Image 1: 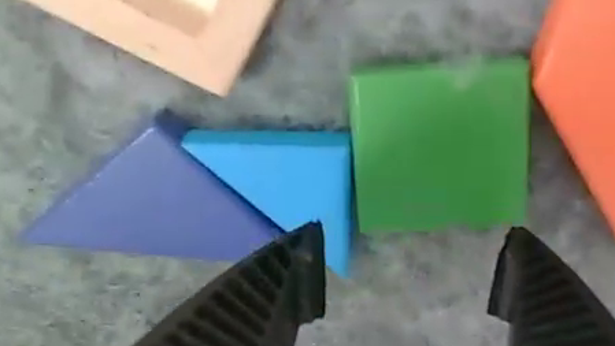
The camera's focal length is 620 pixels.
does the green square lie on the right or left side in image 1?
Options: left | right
right
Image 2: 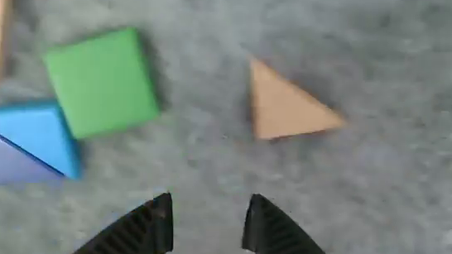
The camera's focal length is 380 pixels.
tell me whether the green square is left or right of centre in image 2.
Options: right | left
left
